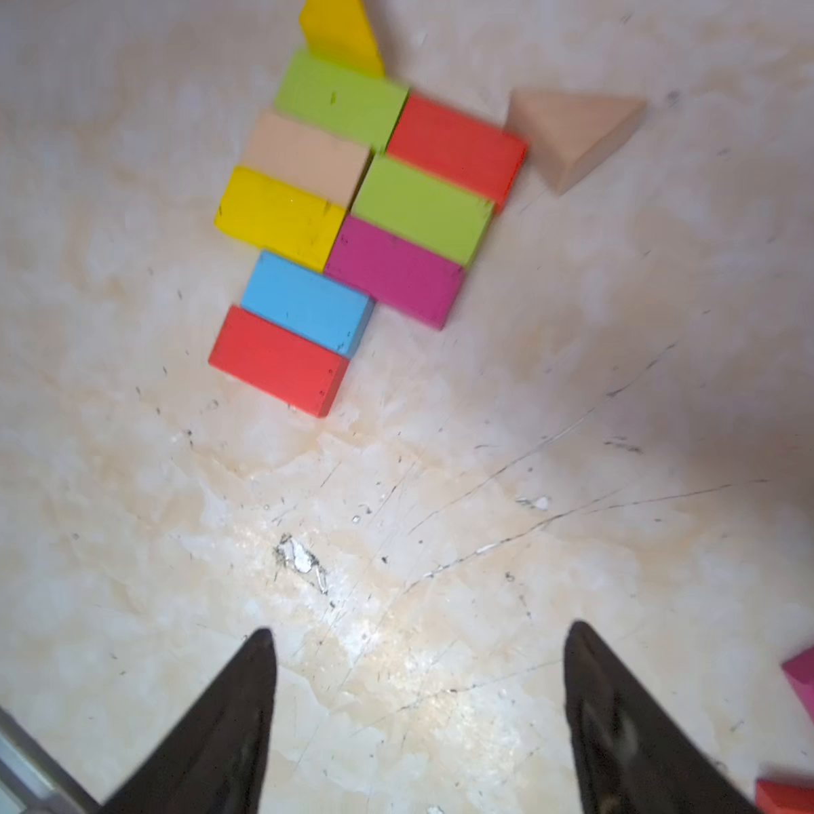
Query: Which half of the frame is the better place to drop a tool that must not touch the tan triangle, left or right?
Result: left
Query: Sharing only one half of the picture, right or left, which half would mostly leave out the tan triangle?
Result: left
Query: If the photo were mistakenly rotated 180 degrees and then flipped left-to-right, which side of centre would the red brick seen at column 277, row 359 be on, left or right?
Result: left
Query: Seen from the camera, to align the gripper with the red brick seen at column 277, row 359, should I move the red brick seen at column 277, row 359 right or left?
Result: right
